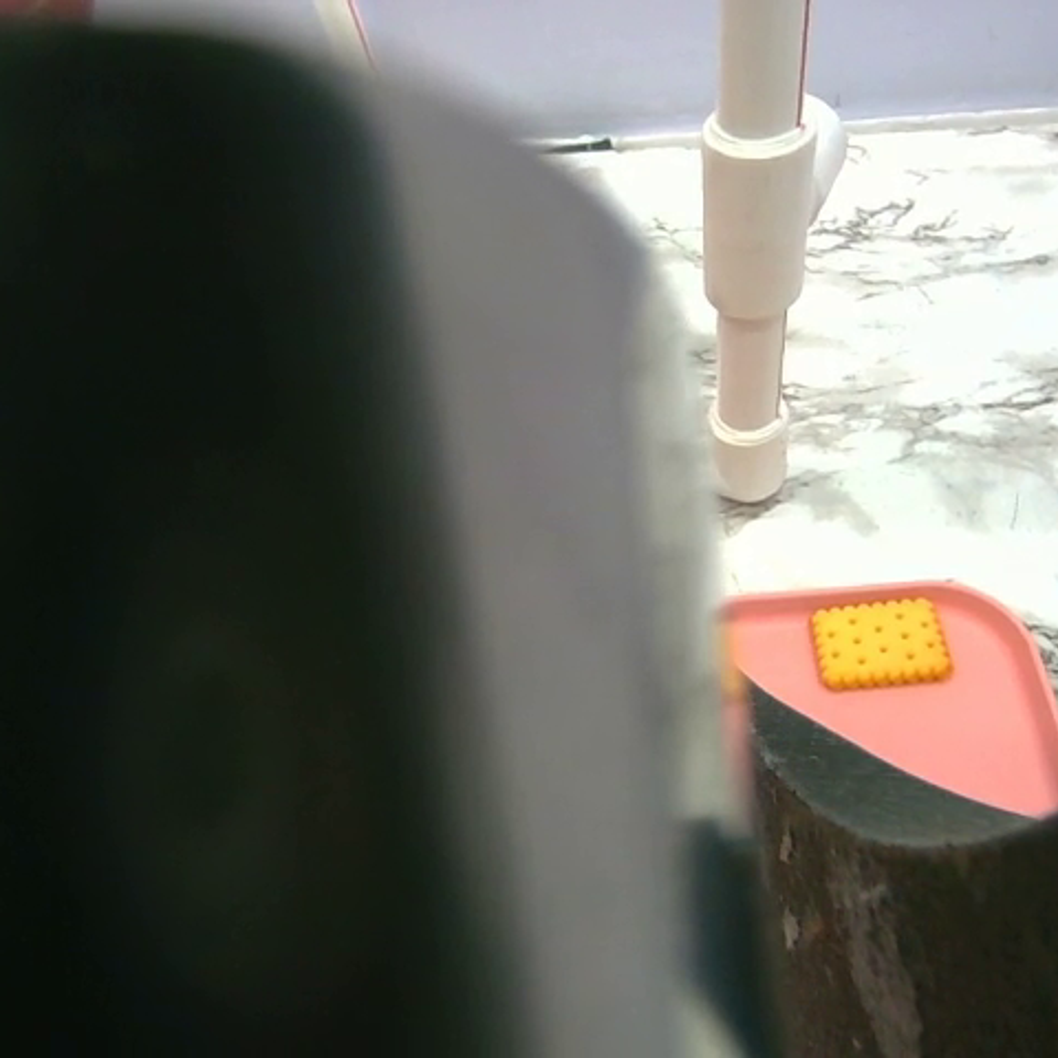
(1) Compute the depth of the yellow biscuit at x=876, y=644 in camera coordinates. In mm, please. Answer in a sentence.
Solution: The distance from the camera to the yellow biscuit at x=876, y=644 is 327 millimetres.
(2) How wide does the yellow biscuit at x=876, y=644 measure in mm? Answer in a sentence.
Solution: To grasp the yellow biscuit at x=876, y=644, the gripper must open about 31 millimetres.
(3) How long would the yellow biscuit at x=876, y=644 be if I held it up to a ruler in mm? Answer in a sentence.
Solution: In the real world, the longest dimension of the yellow biscuit at x=876, y=644 is about 47 millimetres.
